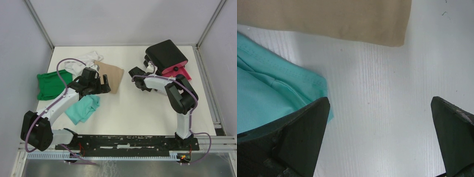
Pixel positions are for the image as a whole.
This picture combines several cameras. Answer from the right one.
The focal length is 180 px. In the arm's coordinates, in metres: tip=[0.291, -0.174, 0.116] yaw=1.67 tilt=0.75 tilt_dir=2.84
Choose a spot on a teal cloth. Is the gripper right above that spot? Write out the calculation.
Teal cloth: pixel (245, 98)
Where the gripper would land: (354, 77)
Error right in the image ≈ -0.122 m
Error up in the image ≈ -0.009 m
Image right, in the arm's axes = (cos(yaw), sin(yaw)) = (cos(1.67), sin(1.67)) = (-0.099, 0.995)
Image up, in the arm's axes = (-sin(yaw), cos(yaw)) = (-0.995, -0.099)
Move = error right * image right + error up * image up = -0.122 * (-0.099, 0.995) + (-0.009) * (-0.995, -0.099) = (0.021, -0.120) m
Target = tip + move = (0.291, -0.174) + (0.021, -0.120) = (0.312, -0.294) m
Distance to move = sqrt(0.021^2 + (-0.120)^2) = 0.122 m
Lined up (within 0.02 m)? 0.122 >= 0.02, so no
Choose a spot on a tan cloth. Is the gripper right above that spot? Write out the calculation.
Tan cloth: pixel (307, 7)
Where the gripper would land: (354, 77)
Error right in the image ≈ -0.053 m
Error up in the image ≈ 0.086 m
Image right, in the arm's axes = (cos(yaw), sin(yaw)) = (cos(1.67), sin(1.67)) = (-0.099, 0.995)
Image up, in the arm's axes = (-sin(yaw), cos(yaw)) = (-0.995, -0.099)
Move = error right * image right + error up * image up = -0.053 * (-0.099, 0.995) + 0.086 * (-0.995, -0.099) = (-0.080, -0.061) m
Target = tip + move = (0.291, -0.174) + (-0.080, -0.061) = (0.211, -0.235) m
Distance to move = sqrt((-0.080)^2 + (-0.061)^2) = 0.101 m
Lined up (within 0.02 m)? 0.101 >= 0.02, so no
